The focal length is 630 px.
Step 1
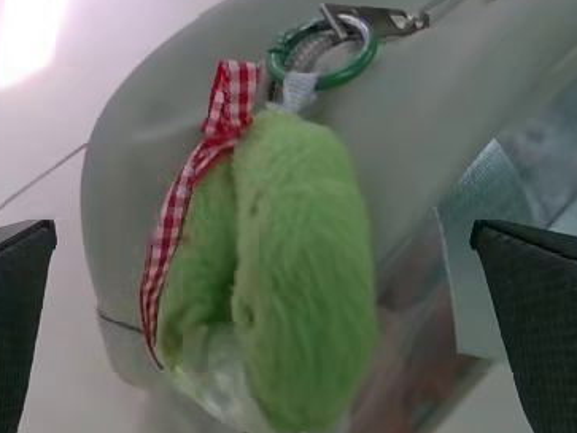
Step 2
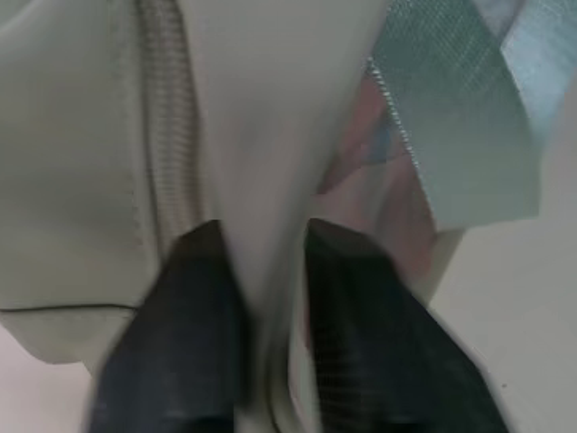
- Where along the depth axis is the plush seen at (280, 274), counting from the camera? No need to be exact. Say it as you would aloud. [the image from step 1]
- nine centimetres
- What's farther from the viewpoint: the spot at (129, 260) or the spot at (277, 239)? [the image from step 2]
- the spot at (129, 260)
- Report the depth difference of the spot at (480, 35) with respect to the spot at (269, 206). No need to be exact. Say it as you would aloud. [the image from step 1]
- four centimetres
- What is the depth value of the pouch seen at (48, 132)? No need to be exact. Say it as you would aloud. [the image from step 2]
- nine centimetres
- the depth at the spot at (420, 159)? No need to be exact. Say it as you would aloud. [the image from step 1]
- twelve centimetres
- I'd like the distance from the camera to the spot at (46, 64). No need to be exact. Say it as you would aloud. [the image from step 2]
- nine centimetres
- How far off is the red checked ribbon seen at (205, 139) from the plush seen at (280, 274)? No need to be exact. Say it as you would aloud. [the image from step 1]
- four centimetres
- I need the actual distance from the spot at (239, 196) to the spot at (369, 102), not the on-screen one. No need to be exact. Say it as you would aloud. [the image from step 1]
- four centimetres
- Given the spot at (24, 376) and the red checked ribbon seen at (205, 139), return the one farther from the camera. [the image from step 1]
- the red checked ribbon seen at (205, 139)
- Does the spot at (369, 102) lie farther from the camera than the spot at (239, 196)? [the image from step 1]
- yes
